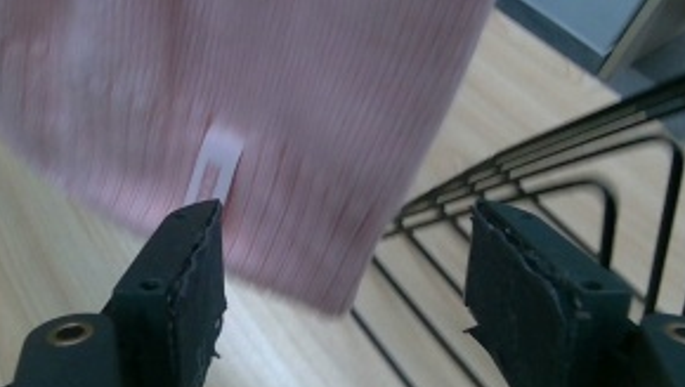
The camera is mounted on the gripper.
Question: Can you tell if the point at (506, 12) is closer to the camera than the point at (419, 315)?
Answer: nope

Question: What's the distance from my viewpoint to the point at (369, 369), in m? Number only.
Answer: 0.276

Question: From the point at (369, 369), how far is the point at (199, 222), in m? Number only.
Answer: 0.209

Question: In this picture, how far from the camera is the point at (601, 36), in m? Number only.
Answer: 1.381

